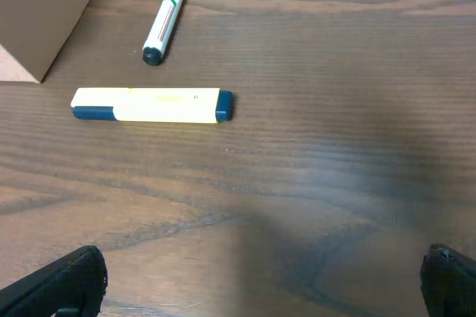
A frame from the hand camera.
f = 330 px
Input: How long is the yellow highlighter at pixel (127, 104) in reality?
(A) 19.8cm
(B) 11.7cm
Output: B
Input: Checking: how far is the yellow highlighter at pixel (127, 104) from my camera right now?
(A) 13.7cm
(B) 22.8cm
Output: B
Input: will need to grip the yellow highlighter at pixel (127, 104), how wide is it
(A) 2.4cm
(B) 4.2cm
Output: A
